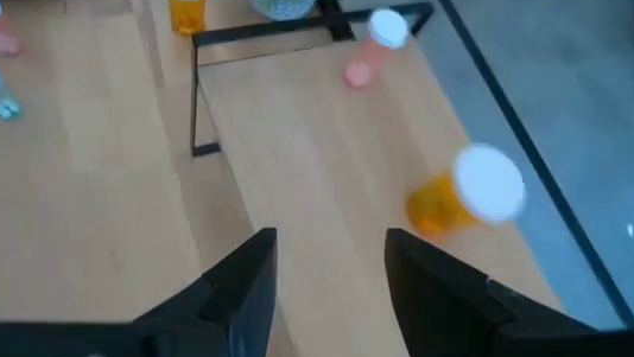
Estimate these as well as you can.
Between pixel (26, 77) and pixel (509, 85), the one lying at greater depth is pixel (509, 85).
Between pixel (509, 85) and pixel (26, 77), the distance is 181.5 centimetres.
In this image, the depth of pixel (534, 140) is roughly 166.8 centimetres.
